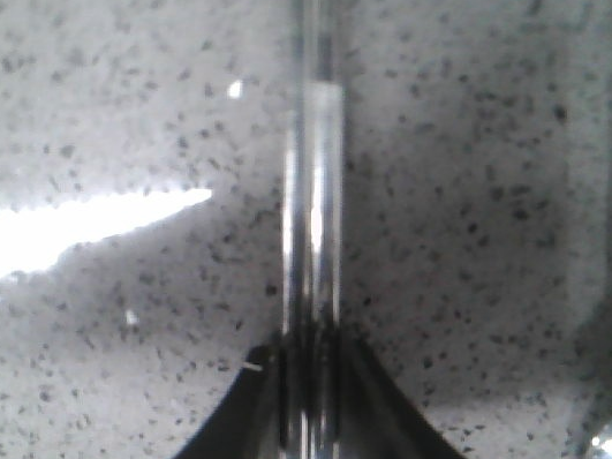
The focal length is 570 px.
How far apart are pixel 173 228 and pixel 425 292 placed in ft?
0.178

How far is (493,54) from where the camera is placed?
0.107 metres

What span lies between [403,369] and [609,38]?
3.05 inches

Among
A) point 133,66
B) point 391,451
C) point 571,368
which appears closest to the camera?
point 391,451

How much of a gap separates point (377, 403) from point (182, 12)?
7.5cm

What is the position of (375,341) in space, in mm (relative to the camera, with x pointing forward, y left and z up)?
(124, -15, -25)

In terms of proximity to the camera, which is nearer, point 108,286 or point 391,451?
point 391,451

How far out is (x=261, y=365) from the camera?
0.104m

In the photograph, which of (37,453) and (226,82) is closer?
(226,82)

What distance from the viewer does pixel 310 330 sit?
120 mm

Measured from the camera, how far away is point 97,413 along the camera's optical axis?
12.6cm

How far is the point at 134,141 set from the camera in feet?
0.357

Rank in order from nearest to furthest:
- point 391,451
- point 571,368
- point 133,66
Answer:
point 391,451 < point 133,66 < point 571,368

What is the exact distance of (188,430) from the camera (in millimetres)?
128

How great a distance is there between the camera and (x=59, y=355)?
4.78 inches

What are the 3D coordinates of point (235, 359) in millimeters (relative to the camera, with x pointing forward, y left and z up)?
(124, 15, -28)

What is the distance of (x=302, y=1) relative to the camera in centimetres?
10.2

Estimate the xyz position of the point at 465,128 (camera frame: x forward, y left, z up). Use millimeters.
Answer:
(111, -31, 20)

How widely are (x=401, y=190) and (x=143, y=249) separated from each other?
0.054 meters

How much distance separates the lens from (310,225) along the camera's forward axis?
114 millimetres

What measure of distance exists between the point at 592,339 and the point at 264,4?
98mm

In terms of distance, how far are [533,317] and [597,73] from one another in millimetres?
51
